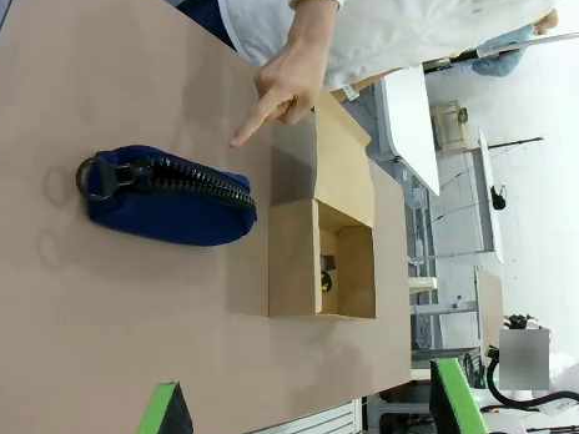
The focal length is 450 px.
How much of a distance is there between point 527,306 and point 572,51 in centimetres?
279.9

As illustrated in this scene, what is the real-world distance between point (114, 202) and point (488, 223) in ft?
11.17

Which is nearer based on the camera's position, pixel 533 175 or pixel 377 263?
pixel 377 263

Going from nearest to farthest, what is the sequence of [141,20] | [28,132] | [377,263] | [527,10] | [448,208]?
[28,132] → [141,20] → [527,10] → [377,263] → [448,208]

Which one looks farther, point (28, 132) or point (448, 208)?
point (448, 208)

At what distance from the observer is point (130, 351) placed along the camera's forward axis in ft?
1.53

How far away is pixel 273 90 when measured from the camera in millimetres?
529

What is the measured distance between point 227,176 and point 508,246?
4.18 m

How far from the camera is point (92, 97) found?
18.52 inches

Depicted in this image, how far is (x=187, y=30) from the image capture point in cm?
62.4

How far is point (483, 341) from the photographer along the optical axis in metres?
2.47

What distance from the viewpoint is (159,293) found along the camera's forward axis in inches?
20.34

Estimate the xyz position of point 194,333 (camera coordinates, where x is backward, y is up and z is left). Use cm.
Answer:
(-55.4, -14.7, 12.2)

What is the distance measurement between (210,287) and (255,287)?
10.0 centimetres

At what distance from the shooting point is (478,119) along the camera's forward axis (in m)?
4.47

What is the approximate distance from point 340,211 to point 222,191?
1.038 ft

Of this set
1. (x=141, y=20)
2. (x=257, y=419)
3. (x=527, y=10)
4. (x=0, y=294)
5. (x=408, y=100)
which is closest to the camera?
(x=0, y=294)

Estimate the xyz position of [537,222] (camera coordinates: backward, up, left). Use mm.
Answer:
(-3933, -20, -2399)

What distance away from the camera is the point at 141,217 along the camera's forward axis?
46.6 centimetres

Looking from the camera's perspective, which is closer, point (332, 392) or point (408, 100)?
point (332, 392)

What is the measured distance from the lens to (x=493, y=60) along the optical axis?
263.1 cm

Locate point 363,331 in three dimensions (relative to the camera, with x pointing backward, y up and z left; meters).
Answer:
(-0.983, -0.256, -0.167)

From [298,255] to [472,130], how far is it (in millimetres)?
4365
